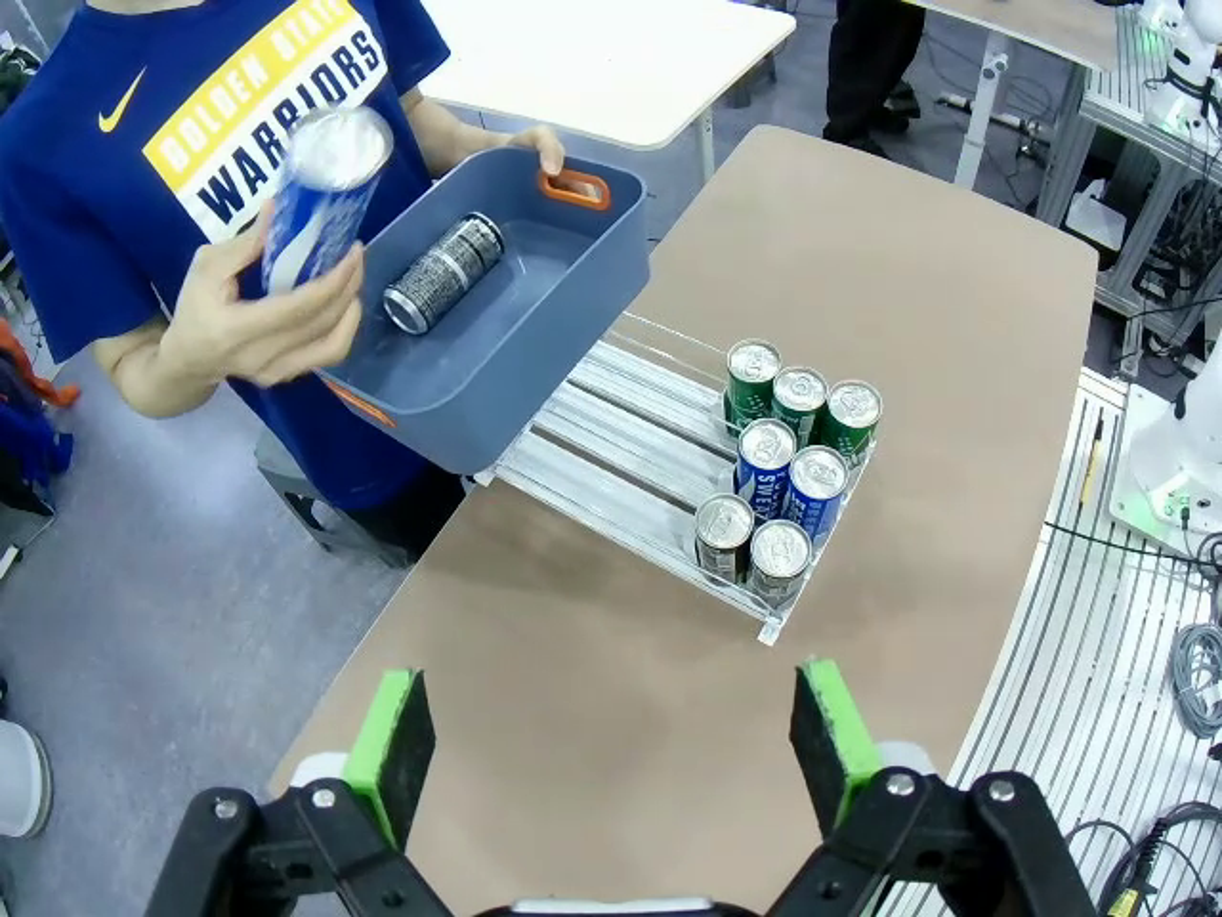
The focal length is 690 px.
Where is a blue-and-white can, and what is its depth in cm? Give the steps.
Location: (816, 469)
Endpoints: (789, 489), (842, 498)
Apparent span = sqrt((842 - 789)^2 + (498 - 489)^2) = 54 px
Actual span ≈ 4.7 cm
Distance = focal length * actual span / apparent span = 690 * 4.7 / 54 = 60.1 cm
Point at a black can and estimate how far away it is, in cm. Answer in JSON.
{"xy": [417, 300], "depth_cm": 54.8}
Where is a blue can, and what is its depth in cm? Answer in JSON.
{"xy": [340, 148], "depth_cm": 30.4}
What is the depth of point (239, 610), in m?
1.73
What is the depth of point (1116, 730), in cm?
64.8
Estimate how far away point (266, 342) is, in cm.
37.9
